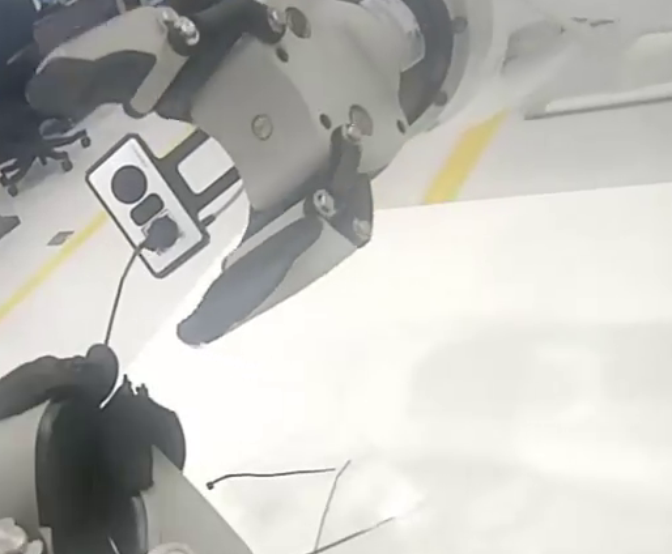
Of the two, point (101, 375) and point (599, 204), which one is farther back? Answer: point (599, 204)
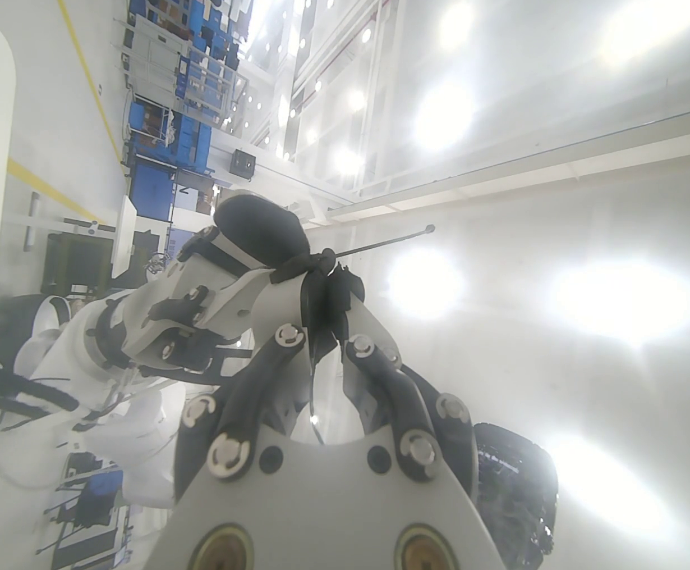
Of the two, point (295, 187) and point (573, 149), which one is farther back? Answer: point (295, 187)
